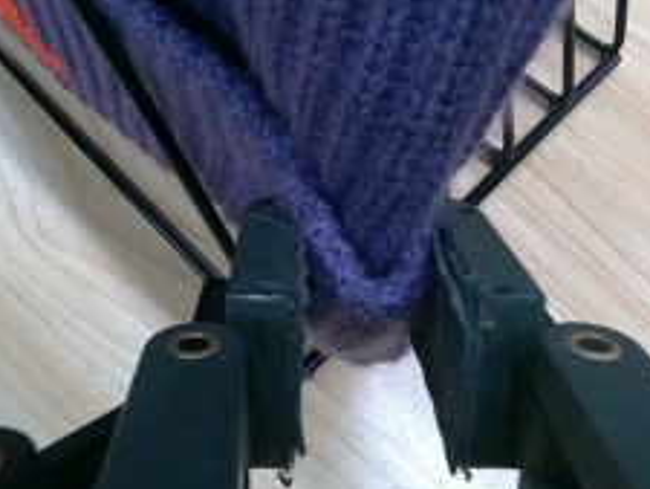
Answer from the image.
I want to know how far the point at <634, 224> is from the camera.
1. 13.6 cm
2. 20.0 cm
2.
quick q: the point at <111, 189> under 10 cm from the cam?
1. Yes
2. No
2.
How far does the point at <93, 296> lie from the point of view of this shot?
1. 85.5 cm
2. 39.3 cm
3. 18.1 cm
3.
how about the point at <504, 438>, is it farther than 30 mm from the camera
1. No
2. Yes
2.
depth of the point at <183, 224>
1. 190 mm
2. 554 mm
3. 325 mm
1.
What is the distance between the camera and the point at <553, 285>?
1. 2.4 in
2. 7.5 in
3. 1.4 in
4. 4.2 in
2.
